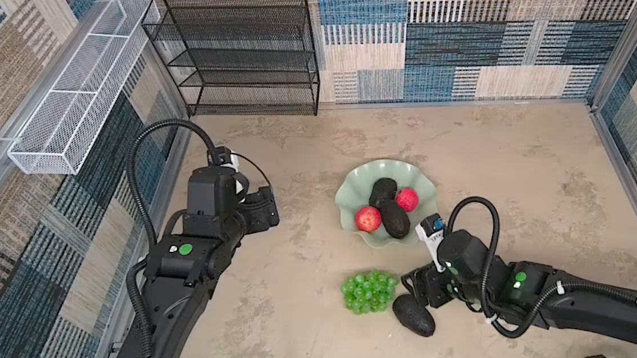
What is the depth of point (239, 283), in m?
0.91
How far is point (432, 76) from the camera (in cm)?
121.5
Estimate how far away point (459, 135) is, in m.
1.18
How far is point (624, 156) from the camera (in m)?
1.15
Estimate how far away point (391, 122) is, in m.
1.20
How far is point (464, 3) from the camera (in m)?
1.04
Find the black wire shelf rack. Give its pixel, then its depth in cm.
(249, 49), 112.3 cm
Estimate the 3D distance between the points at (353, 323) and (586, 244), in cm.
53.9
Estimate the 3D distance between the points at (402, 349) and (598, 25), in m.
0.90
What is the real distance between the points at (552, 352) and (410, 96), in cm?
73.0
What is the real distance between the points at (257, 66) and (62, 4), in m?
0.45
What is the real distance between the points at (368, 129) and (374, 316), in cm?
51.9
